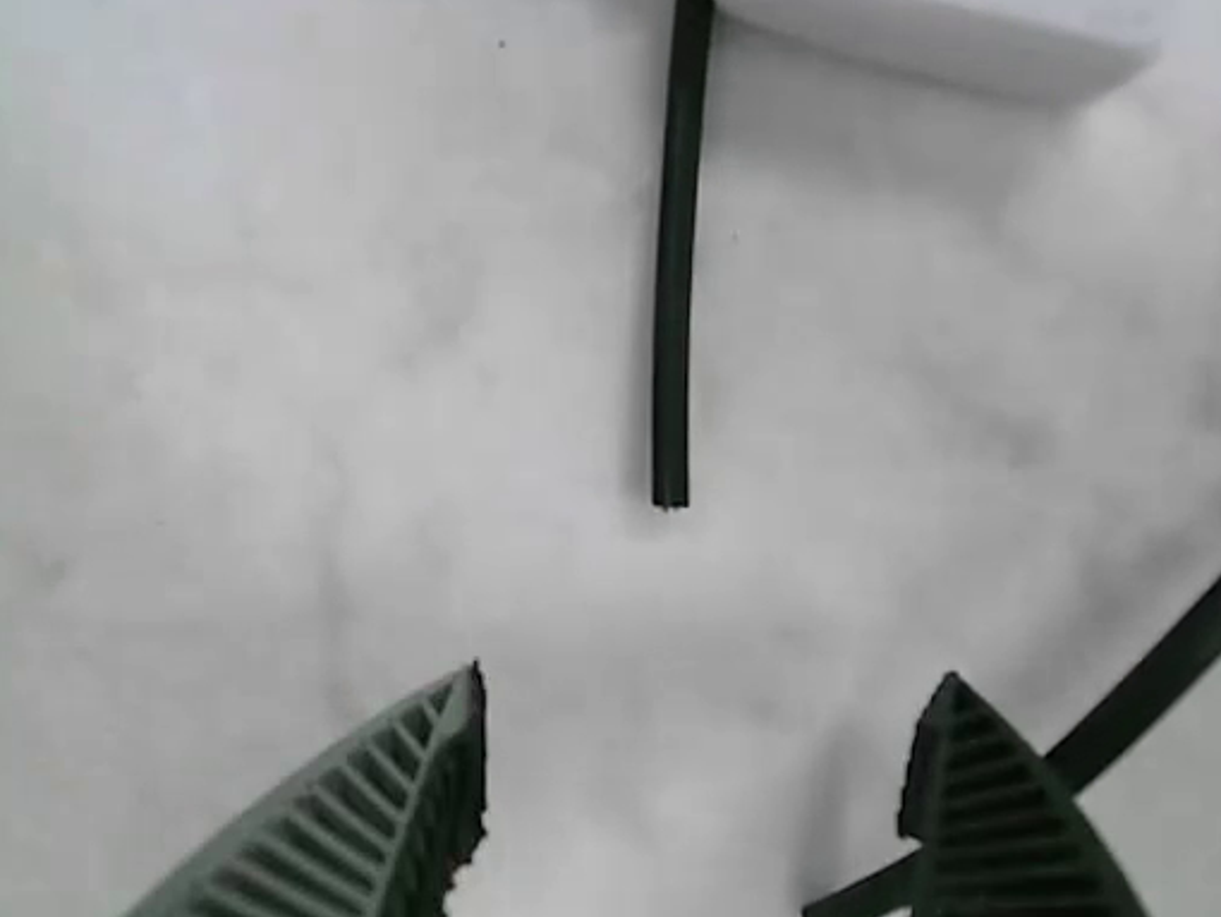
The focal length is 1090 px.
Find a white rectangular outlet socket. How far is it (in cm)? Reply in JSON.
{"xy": [1023, 15], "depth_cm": 11.2}
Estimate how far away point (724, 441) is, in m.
0.13
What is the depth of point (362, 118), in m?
0.13
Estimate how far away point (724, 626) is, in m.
0.13
